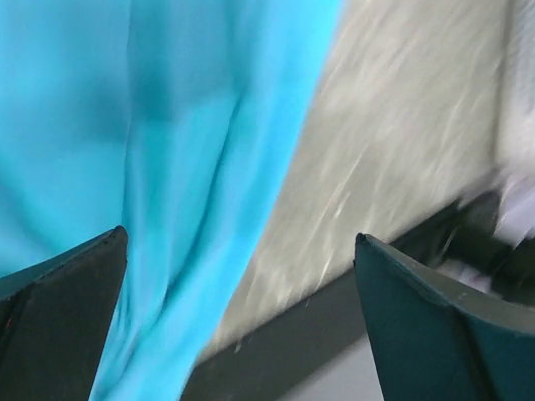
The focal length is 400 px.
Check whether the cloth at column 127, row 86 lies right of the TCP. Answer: No.
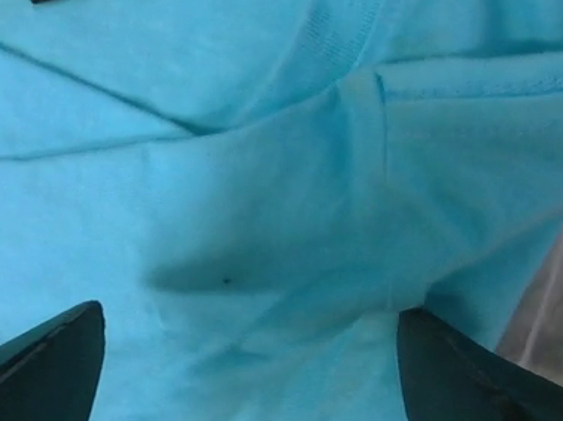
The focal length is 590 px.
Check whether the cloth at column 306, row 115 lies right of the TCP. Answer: Yes.
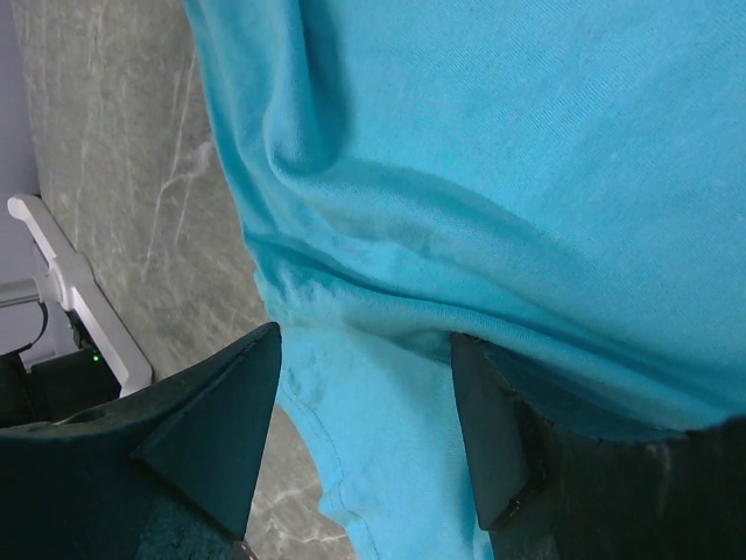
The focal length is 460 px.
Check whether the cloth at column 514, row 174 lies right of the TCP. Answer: Yes.
